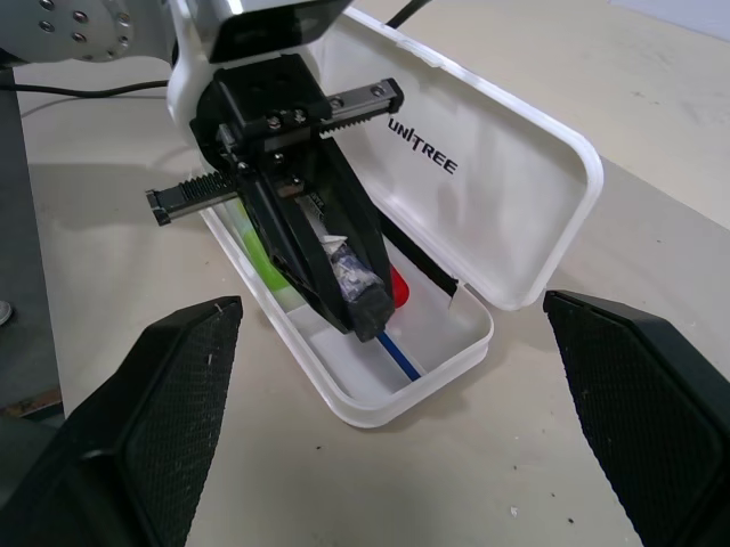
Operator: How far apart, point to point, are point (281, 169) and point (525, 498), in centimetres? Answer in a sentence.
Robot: In the real scene, point (281, 169) and point (525, 498) are separated by 16.4 cm, point to point.
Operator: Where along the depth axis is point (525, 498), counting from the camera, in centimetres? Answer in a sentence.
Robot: From the lens, point (525, 498) is about 17.8 cm away.
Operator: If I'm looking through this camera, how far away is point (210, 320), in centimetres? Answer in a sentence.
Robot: The camera is separated from point (210, 320) by 8.2 cm.
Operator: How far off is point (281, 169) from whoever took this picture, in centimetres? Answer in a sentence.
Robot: Point (281, 169) sits 17.6 cm from the camera.
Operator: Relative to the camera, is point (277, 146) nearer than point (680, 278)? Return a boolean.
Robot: true
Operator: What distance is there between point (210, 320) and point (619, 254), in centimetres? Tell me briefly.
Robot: Straight-line distance, point (210, 320) to point (619, 254): 27.8 cm.
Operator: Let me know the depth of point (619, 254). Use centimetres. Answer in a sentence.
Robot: Looking through the camera, point (619, 254) is about 28.1 cm away.
